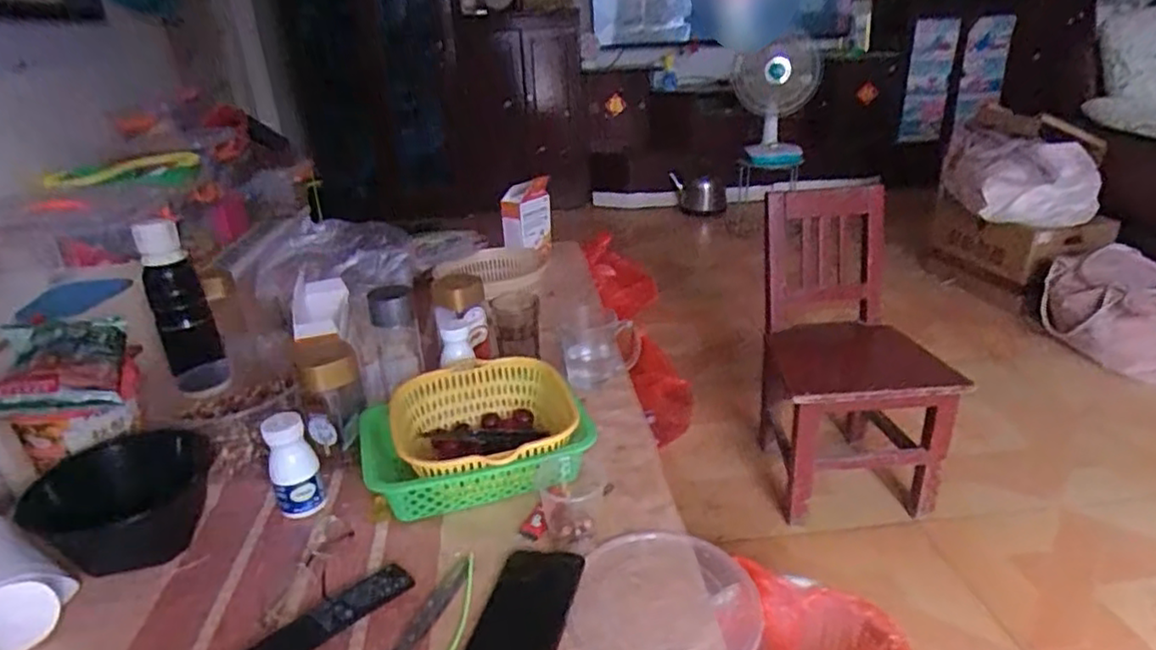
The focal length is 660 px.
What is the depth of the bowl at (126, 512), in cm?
68.6
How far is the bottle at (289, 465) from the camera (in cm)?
71.1
